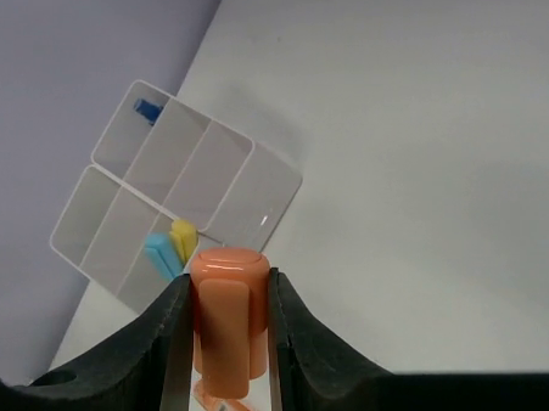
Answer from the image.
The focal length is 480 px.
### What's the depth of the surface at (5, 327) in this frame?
65.3 centimeters

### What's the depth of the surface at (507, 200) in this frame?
32.0 centimeters

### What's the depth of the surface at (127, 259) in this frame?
47.7 centimeters

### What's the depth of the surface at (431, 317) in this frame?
32.4 centimeters

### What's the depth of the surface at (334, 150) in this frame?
44.7 centimeters

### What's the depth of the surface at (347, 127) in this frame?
44.6 centimeters

